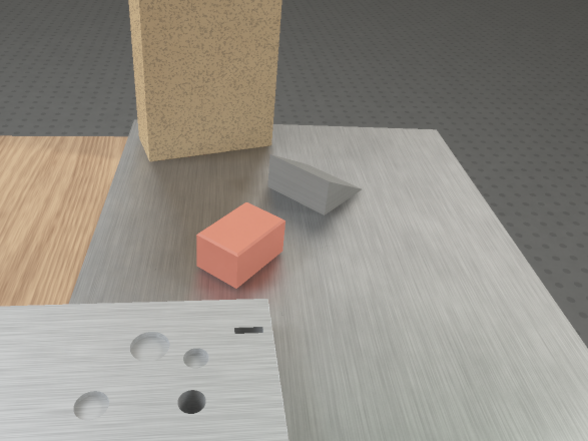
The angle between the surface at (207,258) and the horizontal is 90 deg.
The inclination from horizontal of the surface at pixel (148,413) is 0 deg.
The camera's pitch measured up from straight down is 55 deg.
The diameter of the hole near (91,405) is 1.5 cm.
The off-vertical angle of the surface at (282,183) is 0 deg.
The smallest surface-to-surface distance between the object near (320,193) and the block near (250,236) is 5.9 cm.
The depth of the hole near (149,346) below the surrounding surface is 0.4 cm.
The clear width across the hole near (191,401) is 1.3 cm.
